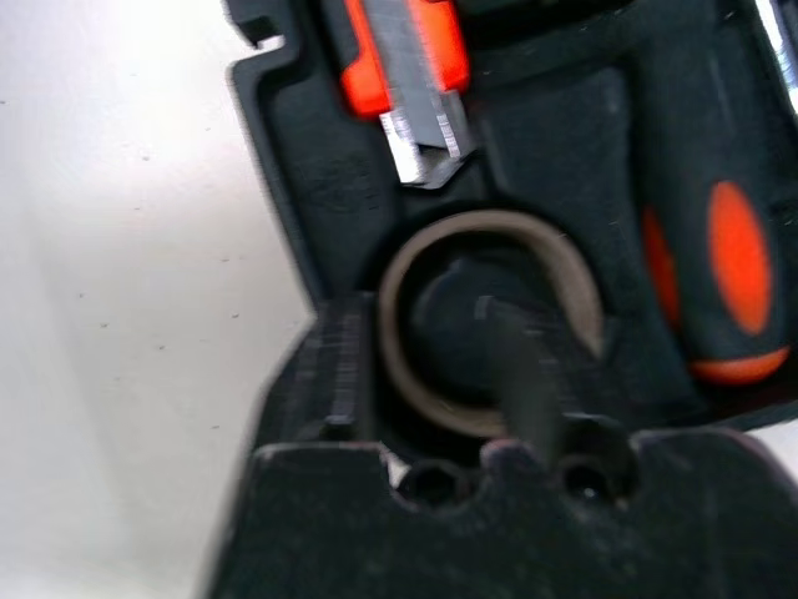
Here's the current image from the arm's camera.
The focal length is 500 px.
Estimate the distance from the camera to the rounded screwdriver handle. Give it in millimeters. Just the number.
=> 104
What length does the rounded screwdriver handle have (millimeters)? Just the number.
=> 75
